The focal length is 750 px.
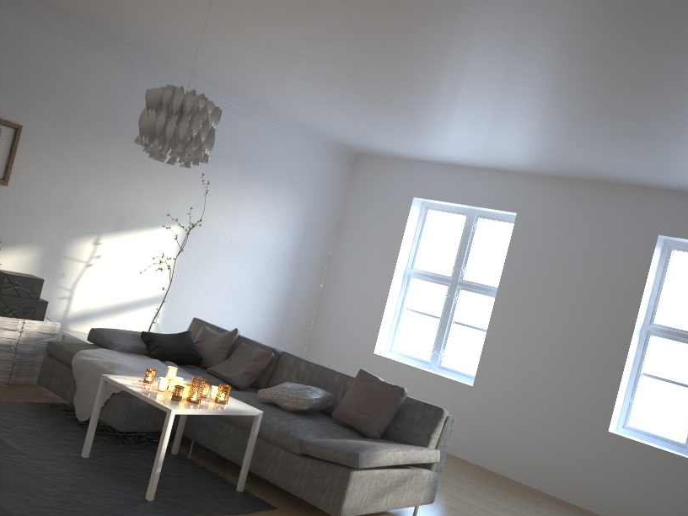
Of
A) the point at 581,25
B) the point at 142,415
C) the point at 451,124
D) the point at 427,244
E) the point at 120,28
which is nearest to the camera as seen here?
the point at 581,25

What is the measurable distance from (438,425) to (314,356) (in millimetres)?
3719

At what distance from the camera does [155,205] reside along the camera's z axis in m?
6.59

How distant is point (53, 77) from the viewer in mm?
5654

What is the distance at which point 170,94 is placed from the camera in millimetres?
3268

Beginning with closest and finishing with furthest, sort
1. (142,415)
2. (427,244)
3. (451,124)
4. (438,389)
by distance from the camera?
(142,415) → (451,124) → (438,389) → (427,244)

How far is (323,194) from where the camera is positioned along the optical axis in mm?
8287

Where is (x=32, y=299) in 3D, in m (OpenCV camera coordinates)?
(-2.36, 0.32, 5.57)

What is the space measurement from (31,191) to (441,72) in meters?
3.24

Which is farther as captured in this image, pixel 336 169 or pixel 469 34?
pixel 336 169

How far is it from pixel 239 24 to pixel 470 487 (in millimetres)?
3981

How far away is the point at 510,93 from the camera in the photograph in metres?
4.76

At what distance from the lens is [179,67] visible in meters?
6.31

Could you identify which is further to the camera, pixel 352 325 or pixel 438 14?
pixel 352 325

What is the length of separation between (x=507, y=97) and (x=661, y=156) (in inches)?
52.9

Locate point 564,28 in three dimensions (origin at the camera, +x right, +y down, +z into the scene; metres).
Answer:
(1.02, -1.07, 3.53)

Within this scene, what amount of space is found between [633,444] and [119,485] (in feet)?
14.0

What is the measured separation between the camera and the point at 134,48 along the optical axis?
6.03 meters

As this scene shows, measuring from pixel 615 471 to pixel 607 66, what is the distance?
12.4 feet

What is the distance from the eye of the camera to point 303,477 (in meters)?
4.34

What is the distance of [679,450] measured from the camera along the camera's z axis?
20.4ft

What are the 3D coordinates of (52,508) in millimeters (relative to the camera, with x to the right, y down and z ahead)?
(-1386, 1194, 3487)

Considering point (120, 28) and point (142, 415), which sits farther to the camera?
point (120, 28)
